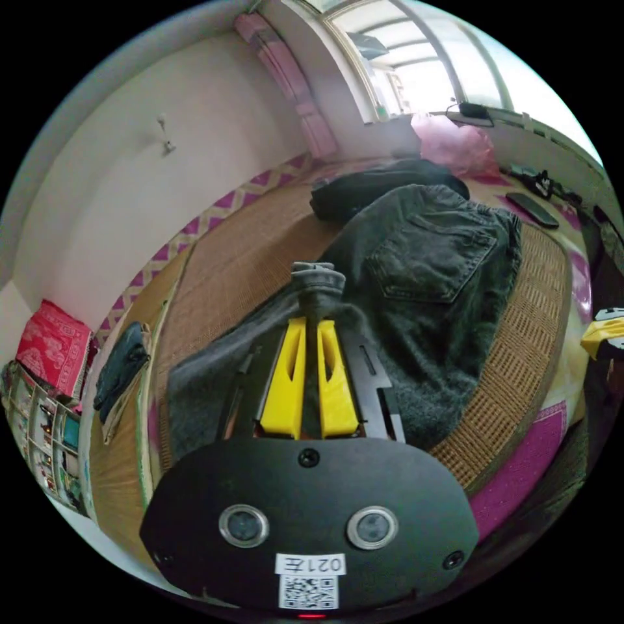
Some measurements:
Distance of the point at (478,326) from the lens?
Approximately 15.8 centimeters.

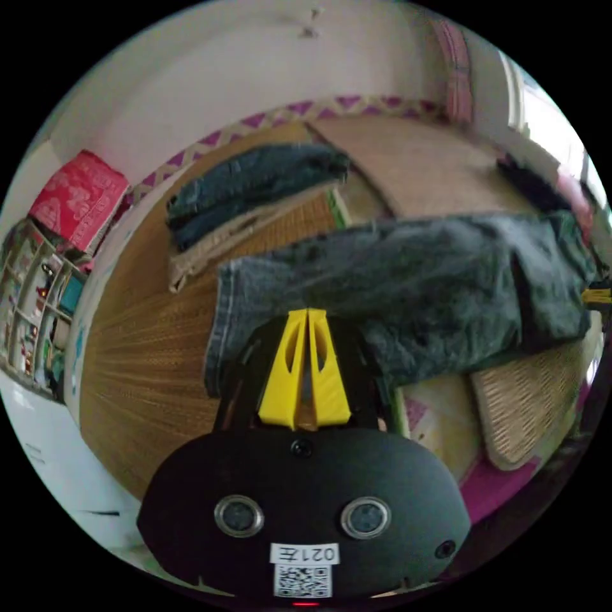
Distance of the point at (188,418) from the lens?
Approximately 18.3 centimeters.

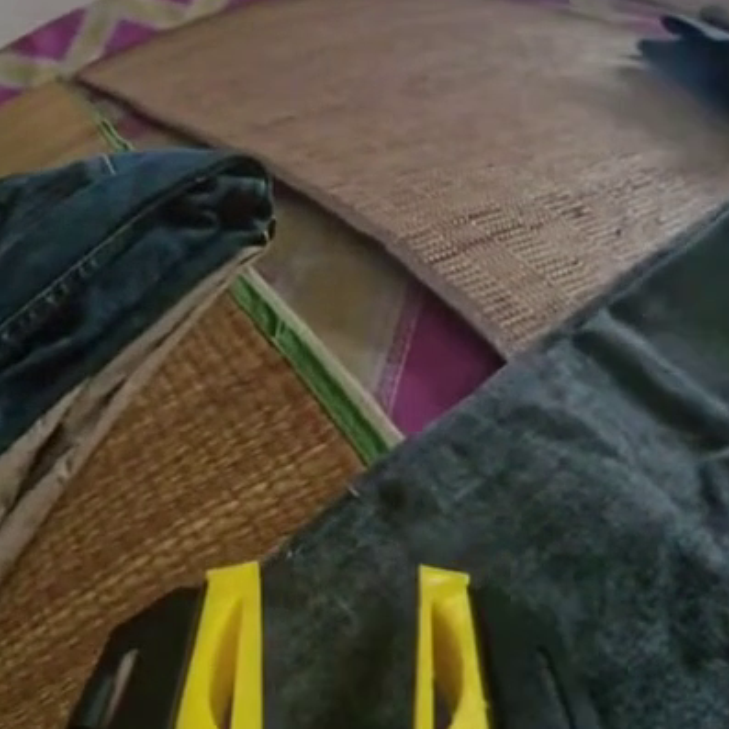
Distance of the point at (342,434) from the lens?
Approximately 26.7 centimeters.

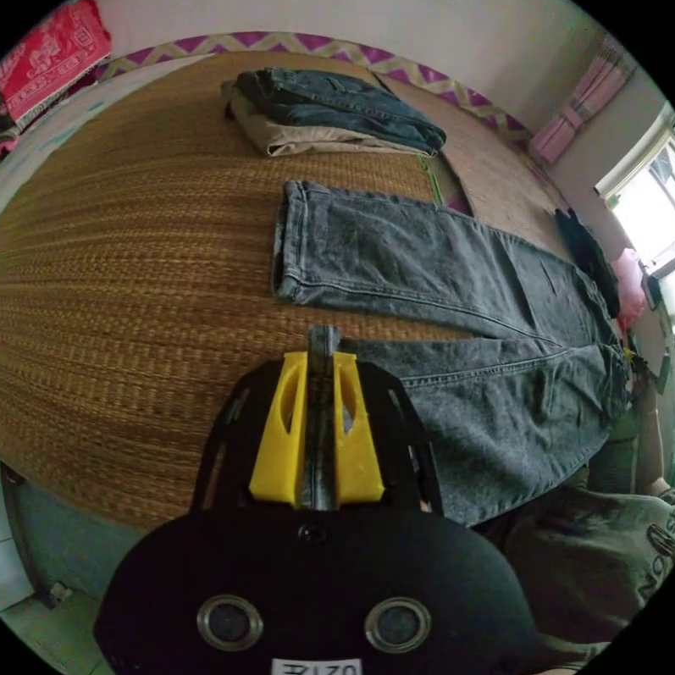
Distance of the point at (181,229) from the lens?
Approximately 21.6 centimeters.

